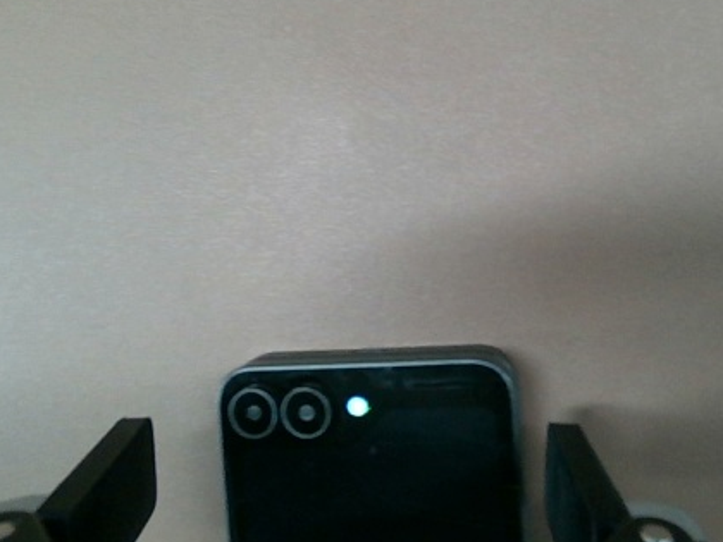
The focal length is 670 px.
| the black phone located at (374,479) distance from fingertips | 1 centimeter |
